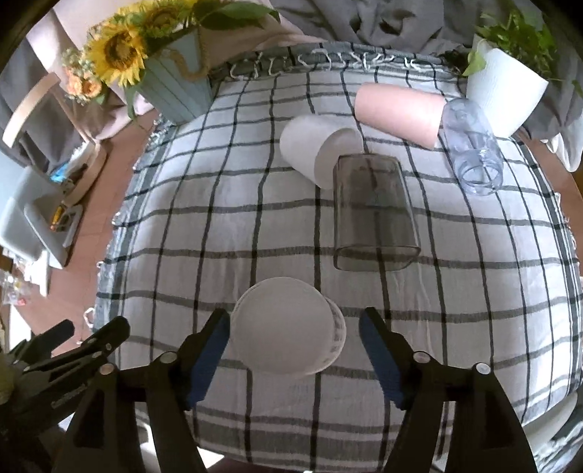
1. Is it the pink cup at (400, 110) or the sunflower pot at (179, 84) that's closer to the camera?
pink cup
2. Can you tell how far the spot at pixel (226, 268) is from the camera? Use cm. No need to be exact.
22
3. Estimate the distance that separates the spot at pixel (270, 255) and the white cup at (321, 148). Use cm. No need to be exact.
11
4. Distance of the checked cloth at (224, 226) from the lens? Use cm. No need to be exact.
24
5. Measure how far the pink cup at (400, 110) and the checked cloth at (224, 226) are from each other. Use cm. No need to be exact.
24
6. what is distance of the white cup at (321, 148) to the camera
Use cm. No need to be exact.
18
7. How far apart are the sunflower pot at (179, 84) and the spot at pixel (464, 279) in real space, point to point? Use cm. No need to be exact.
46
